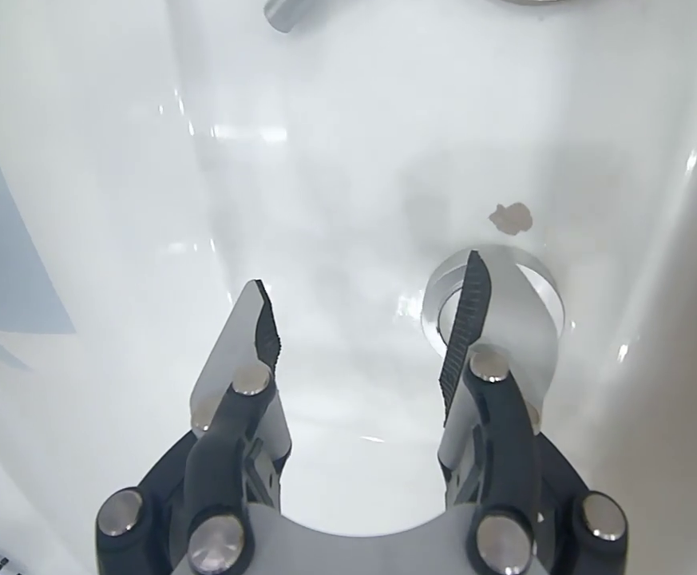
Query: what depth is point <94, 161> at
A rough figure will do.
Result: 0.17 m
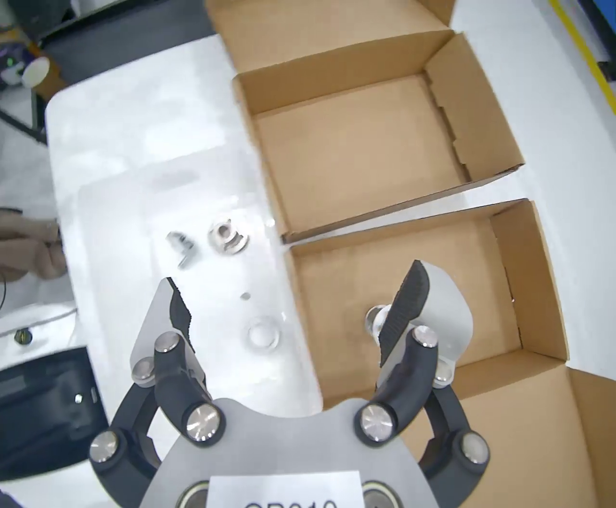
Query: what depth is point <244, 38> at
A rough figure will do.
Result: 0.29 m
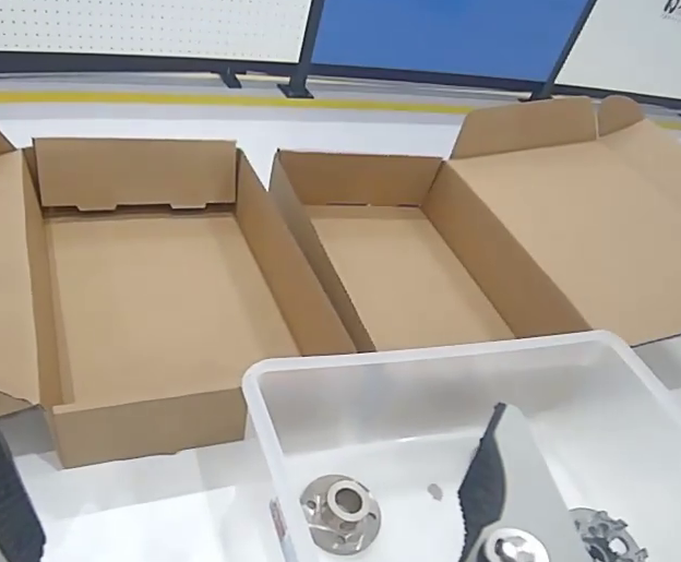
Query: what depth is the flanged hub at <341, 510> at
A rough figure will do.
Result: 0.34 m
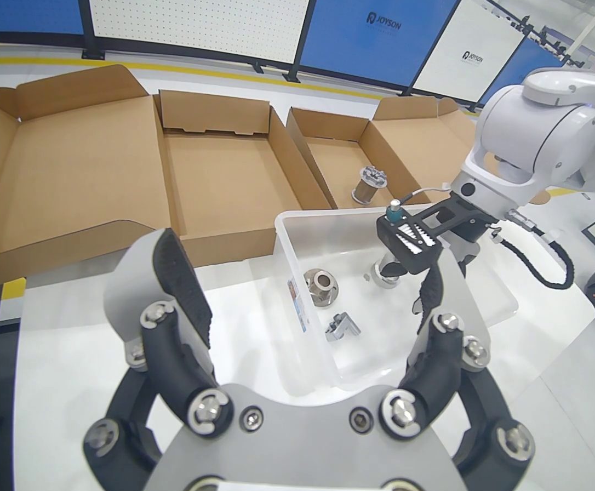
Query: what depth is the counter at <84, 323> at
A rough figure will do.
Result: 0.28 m
